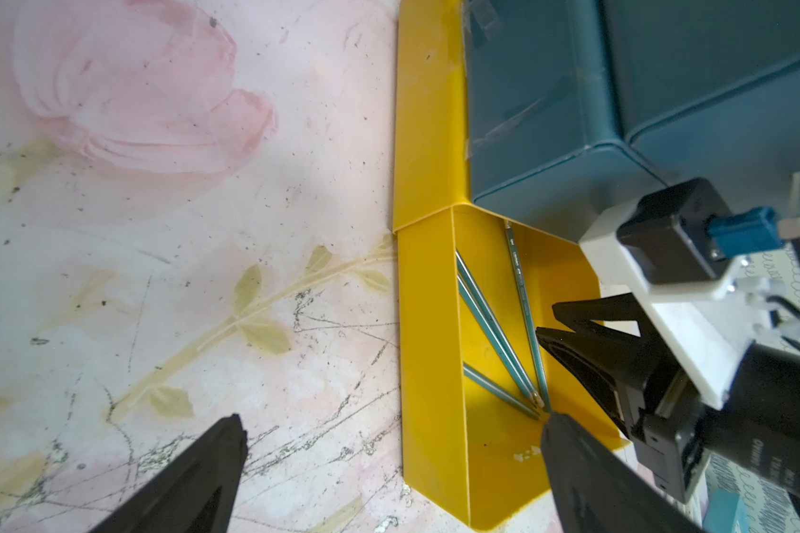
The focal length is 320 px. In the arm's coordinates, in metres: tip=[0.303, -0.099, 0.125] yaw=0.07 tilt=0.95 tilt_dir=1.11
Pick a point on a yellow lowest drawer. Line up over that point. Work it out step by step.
Yellow lowest drawer: at (488, 452)
Going straight down, the gripper lands at: (283, 403)
Offset right in the picture ~ 0.155 m
Offset up in the picture ~ -0.042 m
Picture right, in the arm's axes = (cos(yaw), sin(yaw)) = (cos(0.07), sin(0.07)) = (0.998, 0.070)
Picture up, in the arm's axes = (-sin(yaw), cos(yaw)) = (-0.070, 0.998)
Move = offset right * picture right + offset up * picture up = 0.155 * (0.998, 0.070) + (-0.042) * (-0.070, 0.998) = (0.158, -0.031) m
Goal = tip + move = (0.303, -0.099) + (0.158, -0.031) = (0.461, -0.130) m
Distance to move = sqrt(0.158**2 + (-0.031)**2) = 0.161 m
Lined up to begin with (within 0.02 m)? 0.161 >= 0.02, so no
